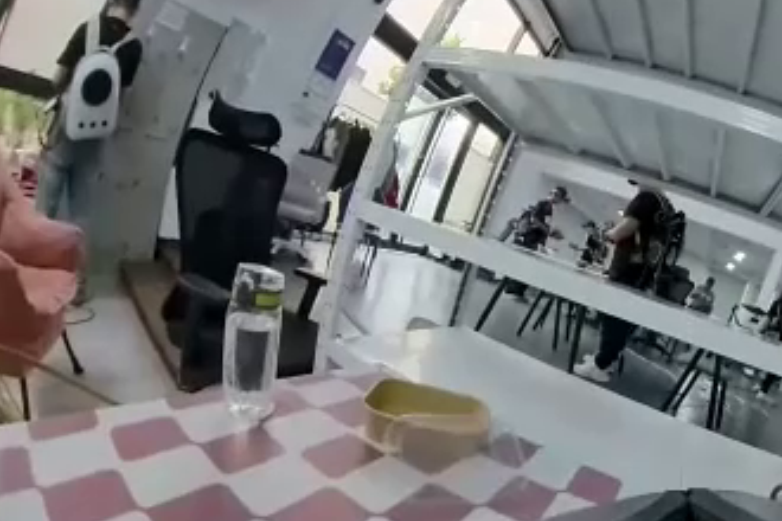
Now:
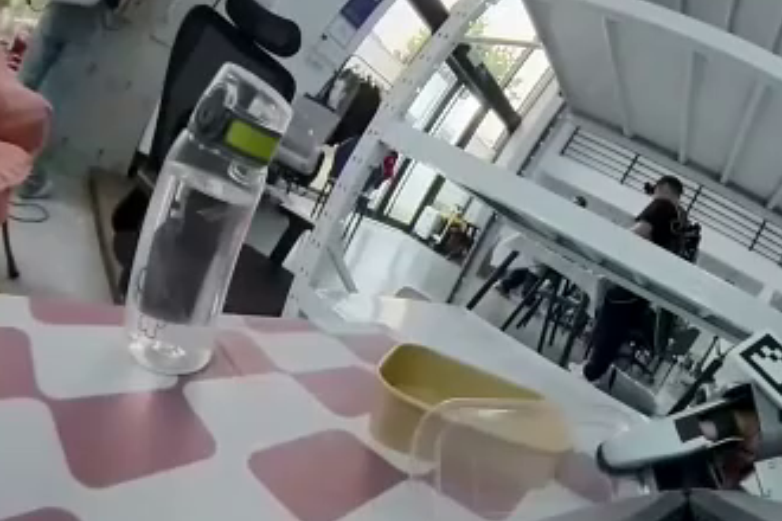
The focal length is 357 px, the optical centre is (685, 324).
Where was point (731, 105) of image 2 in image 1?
[640, 124]
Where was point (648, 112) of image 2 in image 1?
[582, 133]
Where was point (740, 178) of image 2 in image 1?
[679, 173]
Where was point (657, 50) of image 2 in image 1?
[562, 90]
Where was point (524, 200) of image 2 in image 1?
[468, 252]
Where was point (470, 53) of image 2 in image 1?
[448, 76]
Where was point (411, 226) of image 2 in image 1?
[425, 249]
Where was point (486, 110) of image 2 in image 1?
[476, 125]
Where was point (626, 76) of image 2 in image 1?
[551, 111]
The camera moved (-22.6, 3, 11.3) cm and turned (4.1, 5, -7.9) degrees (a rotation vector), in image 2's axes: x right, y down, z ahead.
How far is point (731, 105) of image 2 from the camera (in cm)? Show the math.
In image 1: (640, 124)
Lens distortion: too large to triangulate
Depth by eye ≈ 74.1 cm
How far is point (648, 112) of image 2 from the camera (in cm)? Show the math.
In image 1: (582, 133)
Lens distortion: too large to triangulate
Depth by eye ≈ 92.5 cm
